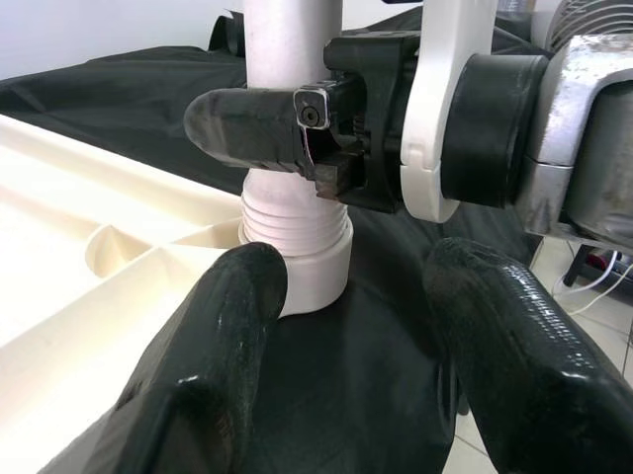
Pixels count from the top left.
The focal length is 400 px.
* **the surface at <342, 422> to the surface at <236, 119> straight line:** 125 millimeters
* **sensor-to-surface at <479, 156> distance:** 102 millimeters
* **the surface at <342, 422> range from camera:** 163 millimeters
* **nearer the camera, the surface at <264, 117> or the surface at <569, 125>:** the surface at <569, 125>
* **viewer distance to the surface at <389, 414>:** 167 millimeters
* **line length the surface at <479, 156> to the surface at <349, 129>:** 38 millimeters
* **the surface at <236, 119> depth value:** 132 millimeters
